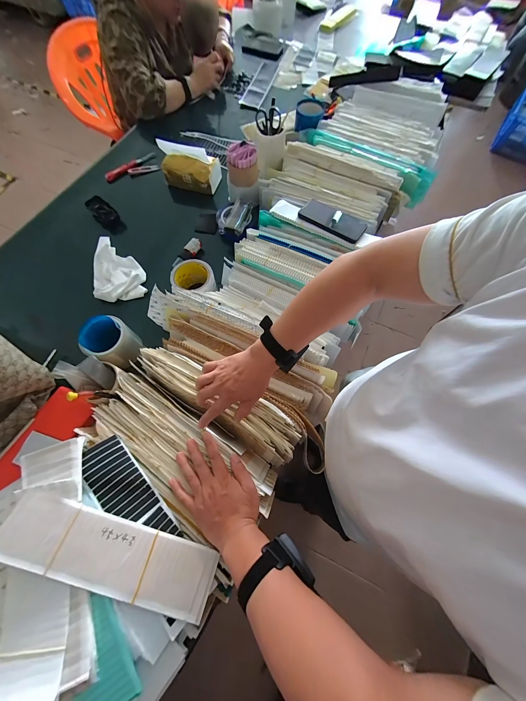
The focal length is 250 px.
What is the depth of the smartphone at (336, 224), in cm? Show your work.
Edges: (303, 206), (362, 235)
Actual size parallel to the image plane ≈ 16.4 cm
Apparent size = sqrt((362 - 303)^2 + (235 - 206)^2) = 66 px
Distance from the camera = focal length * actual size / apparent size = 250 * 16.4 / 66 = 62.1 cm
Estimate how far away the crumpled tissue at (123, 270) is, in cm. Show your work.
Edges: (108, 236), (108, 302)
Actual size parallel to the image plane ≈ 17.8 cm
Apparent size = 302 - 236 = 66 px
Distance from the camera = focal length * actual size / apparent size = 250 * 17.8 / 66 = 67.4 cm
